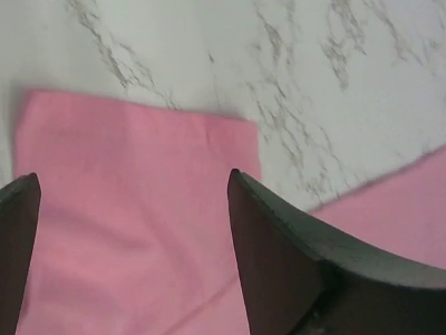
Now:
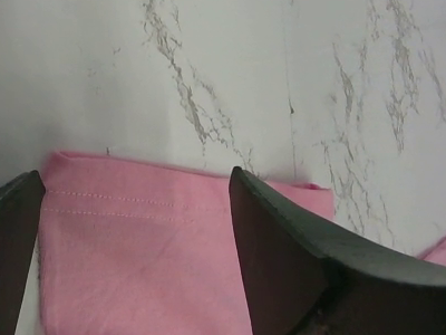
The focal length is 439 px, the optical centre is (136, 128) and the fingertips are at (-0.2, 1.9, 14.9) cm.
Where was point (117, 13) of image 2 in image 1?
[44, 1]
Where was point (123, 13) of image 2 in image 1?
[48, 1]
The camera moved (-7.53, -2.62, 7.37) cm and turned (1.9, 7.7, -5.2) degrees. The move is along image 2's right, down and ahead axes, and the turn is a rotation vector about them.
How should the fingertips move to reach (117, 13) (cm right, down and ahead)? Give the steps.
Match in image 1: (44, 1)
Lens distortion: small
With the camera's turn undone = (44, 1) rotated by (-1.9, -7.7, 5.2) degrees = (-7, 2)
Parallax in x = -7 − 117 = -124 px
Pixels from centre = -7 − 136 = -143 px
Depth = (focal length × move right − pixels from centre × move ahead) / parallax = (439 × (-7.53) − (-143) × 7.37) / (-124) = (-3305.67 − (-1053.91)) / (-124) = -2251.76 / (-124) = 18.2 cm
Right of the camera = (x − centre x) × depth / focal length = (117 − 136) × 18.2 / 439 = -0.8 cm
Down from the camera = (y − centre y) × depth / focal length = (13 − 128) × 18.2 / 439 = -4.8 cm
Offset = (right, down, depth) − fingertips = (-0.8, -4.8, 18.2) − (-0.2, 1.9, 14.9) = (-0.6, -6.7, 3.3) cm
Would closing now pinch that exact spot? no
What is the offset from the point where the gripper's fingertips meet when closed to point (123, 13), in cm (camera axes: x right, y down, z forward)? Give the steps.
Match in image 1: (48, 1)
Lens distortion: small
With the camera's turn undone = (48, 1) rotated by (-1.9, -7.7, 5.2) degrees = (-2, 2)
Parallax in x = -2 − 123 = -125 px
Pixels from centre = -2 − 136 = -138 px
Depth = (focal length × move right − pixels from centre × move ahead) / parallax = (439 × (-7.53) − (-138) × 7.37) / (-125) = (-3305.67 − (-1017.06)) / (-125) = -2288.61 / (-125) = 18.3 cm
Right of the camera = (x − centre x) × depth / focal length = (123 − 136) × 18.3 / 439 = -0.5 cm
Down from the camera = (y − centre y) × depth / focal length = (13 − 128) × 18.3 / 439 = -4.8 cm
Offset = (right, down, depth) − fingertips = (-0.5, -4.8, 18.3) − (-0.2, 1.9, 14.9) = (-0.3, -6.7, 3.4) cm
Would closing now pinch that exact spot? no
